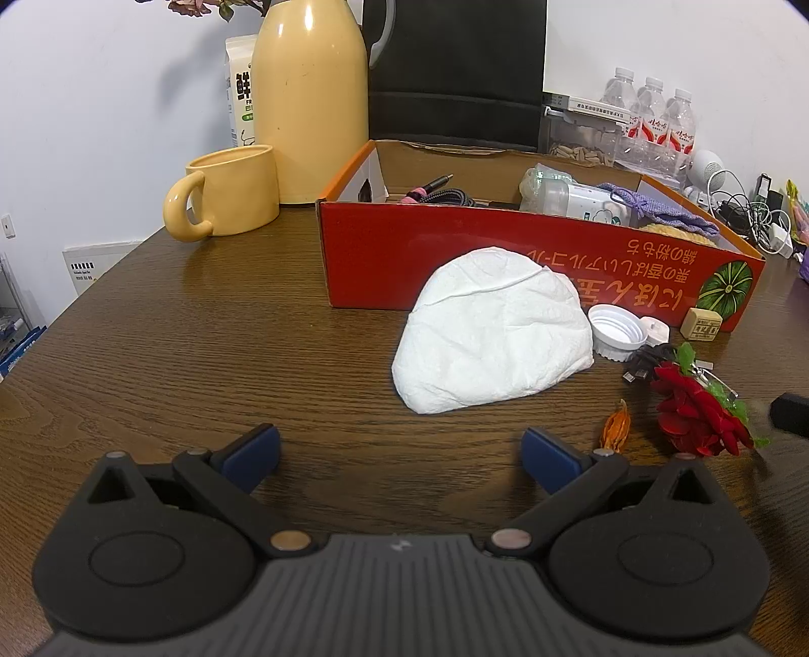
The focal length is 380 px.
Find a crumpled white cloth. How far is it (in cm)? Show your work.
Location: (491, 329)
Endpoints: (472, 250), (501, 401)
Span in the image = √((501 - 472)² + (401 - 250)²) = 154 px
Real span ≈ 7.9 cm
Depth = focal length · real span / span in the image = 380 · 7.9 / 154 = 19.5 cm
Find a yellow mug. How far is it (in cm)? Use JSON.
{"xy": [228, 197], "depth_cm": 32.0}
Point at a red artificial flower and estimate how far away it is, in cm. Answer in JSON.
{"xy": [698, 415], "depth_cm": 12.2}
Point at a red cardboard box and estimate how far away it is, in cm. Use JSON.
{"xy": [400, 252], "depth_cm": 20.7}
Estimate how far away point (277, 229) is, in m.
0.350
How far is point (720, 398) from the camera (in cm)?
12.1
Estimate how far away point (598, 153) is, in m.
0.439
